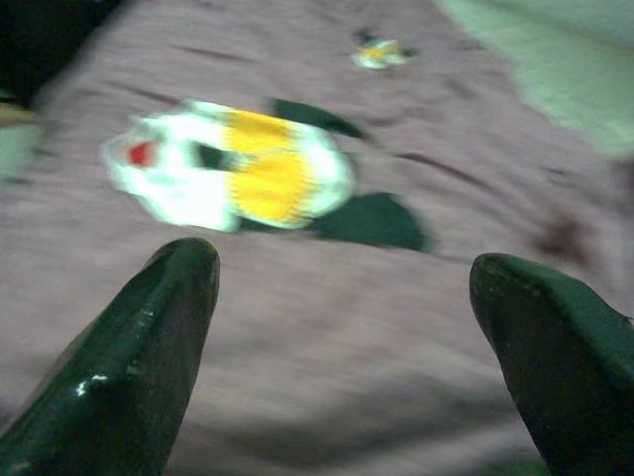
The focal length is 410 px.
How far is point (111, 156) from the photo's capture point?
12.28 inches

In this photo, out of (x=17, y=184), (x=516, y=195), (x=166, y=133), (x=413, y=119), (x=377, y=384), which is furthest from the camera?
(x=413, y=119)

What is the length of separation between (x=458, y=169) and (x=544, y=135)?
20.2cm

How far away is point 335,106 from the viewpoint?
462mm

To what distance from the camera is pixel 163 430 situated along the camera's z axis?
71 millimetres

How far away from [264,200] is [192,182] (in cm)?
5.6

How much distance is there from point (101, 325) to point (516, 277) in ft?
0.25

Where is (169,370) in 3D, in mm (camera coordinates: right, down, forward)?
(-26, 23, 70)

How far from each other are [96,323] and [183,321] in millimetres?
16

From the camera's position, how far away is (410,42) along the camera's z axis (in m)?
0.73

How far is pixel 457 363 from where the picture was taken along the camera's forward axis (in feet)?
0.67

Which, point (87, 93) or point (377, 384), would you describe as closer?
point (377, 384)

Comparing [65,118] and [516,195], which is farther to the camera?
[516,195]

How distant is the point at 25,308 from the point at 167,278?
16.0cm

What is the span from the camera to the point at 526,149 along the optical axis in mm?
494

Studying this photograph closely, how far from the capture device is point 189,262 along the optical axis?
0.08 m

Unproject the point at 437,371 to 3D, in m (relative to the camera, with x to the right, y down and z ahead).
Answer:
(0.059, 0.067, 0.200)

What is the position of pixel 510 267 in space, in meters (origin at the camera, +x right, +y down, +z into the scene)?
(0.041, 0.007, 0.086)

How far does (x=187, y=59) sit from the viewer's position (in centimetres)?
46.0

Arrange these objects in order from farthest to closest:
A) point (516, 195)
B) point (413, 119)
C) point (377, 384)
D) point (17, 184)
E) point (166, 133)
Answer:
point (413, 119) > point (516, 195) > point (166, 133) > point (17, 184) > point (377, 384)

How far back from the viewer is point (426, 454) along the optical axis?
8.29 inches

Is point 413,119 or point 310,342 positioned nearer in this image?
point 310,342

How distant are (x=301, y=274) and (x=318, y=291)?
1.5cm
